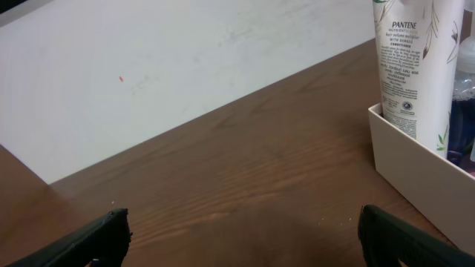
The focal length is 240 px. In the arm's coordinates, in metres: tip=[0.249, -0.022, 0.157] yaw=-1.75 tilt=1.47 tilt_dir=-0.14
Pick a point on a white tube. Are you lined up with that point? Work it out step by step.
White tube: pixel (418, 24)
Where the gripper would land, going straight down: below the image
Offset right in the image ~ 0.134 m
Offset up in the image ~ 0.115 m
Image right, in the arm's axes = (cos(yaw), sin(yaw)) = (cos(-1.75), sin(-1.75)) = (-0.178, -0.984)
Image up, in the arm's axes = (-sin(yaw), cos(yaw)) = (0.984, -0.178)
Move = offset right * image right + offset up * image up = 0.134 * (-0.178, -0.984) + 0.115 * (0.984, -0.178) = (0.089, -0.152) m
New position = tip + move = (0.249, -0.022) + (0.089, -0.152) = (0.338, -0.174) m
Length of the move = sqrt(0.089**2 + (-0.152)**2) = 0.176 m
Lined up (within 0.02 m)? 0.176 >= 0.02, so no
